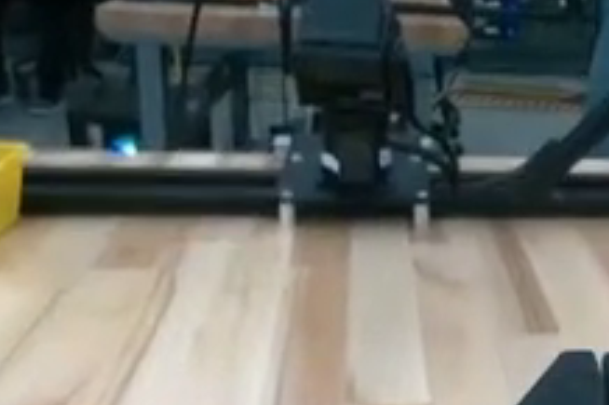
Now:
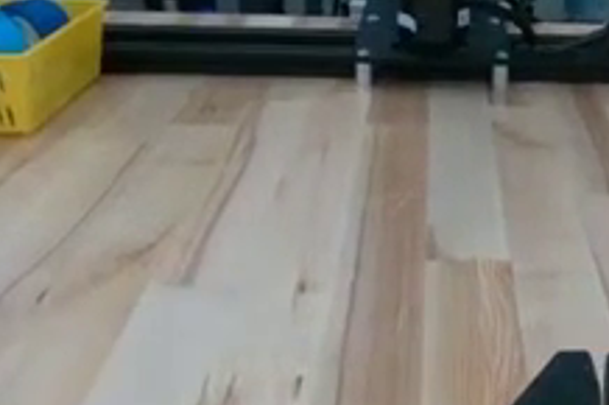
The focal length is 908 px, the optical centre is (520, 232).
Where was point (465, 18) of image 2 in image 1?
[386, 157]
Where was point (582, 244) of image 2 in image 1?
[501, 385]
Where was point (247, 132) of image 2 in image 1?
[166, 276]
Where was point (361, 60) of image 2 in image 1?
[284, 200]
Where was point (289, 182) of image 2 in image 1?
[209, 329]
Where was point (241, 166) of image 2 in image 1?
[160, 312]
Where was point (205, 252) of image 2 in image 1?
out of view
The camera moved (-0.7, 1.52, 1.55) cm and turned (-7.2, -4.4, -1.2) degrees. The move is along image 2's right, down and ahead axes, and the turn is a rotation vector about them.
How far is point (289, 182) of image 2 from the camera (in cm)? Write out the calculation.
In image 1: (209, 329)
Lens distortion: small
Corrected for the turn = (209, 329) rotated by (7.2, 4.4, 1.2) degrees = (286, 208)
Shift in y = 208 - 182 = 26 px
Pixels from centre = 208 - 232 = -24 px
Depth = (focal length * move down - pixels from centre * move ahead) / shift = (908 * 1.52 - (-24) * 1.55) / 26 = (1380.16 - (-37.2)) / 26 = 1417.36 / 26 = 54.5 cm
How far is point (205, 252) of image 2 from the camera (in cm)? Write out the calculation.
In image 1: out of view, so can't triangulate
Depth ~ 45.9 cm
